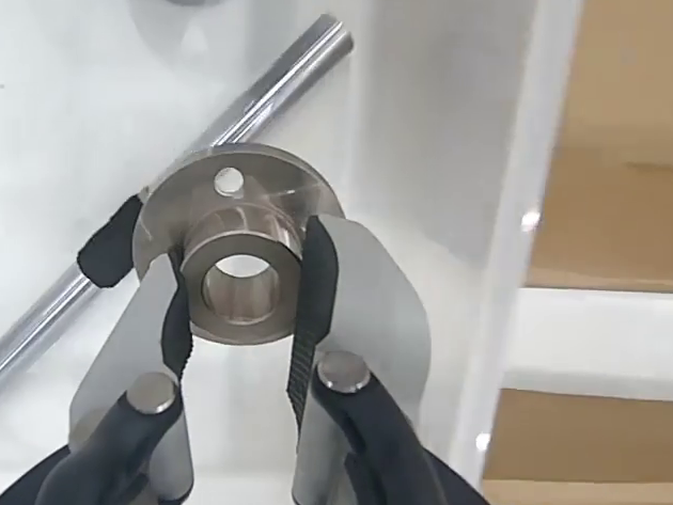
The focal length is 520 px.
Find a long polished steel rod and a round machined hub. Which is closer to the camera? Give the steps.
Long polished steel rod: pixel (327, 42), depth ~ 19.5 cm
Round machined hub: pixel (237, 210), depth ~ 11.9 cm
Comparison: 11.9 < 19.5
Closer to the camera: round machined hub
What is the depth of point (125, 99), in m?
0.204
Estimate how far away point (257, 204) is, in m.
0.121
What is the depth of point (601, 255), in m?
0.146
